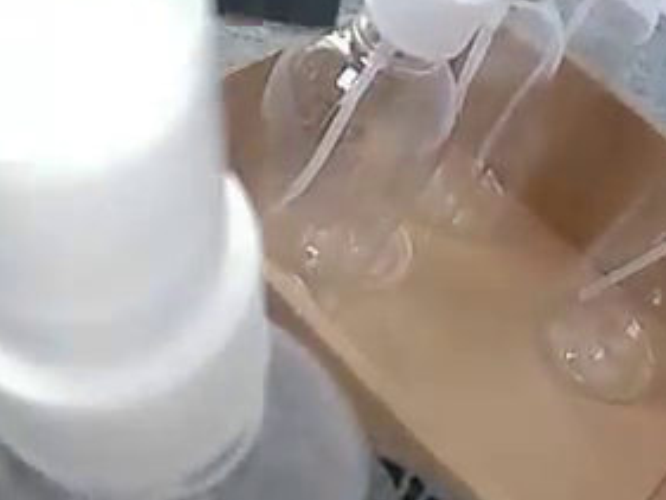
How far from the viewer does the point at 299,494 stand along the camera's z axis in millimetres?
112

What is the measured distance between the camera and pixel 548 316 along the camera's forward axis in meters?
0.422

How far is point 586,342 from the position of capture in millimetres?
408

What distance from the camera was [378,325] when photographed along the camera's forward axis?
0.392 m

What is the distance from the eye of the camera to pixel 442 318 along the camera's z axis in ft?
1.333

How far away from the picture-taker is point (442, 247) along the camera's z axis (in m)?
0.427

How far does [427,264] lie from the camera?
41.9cm
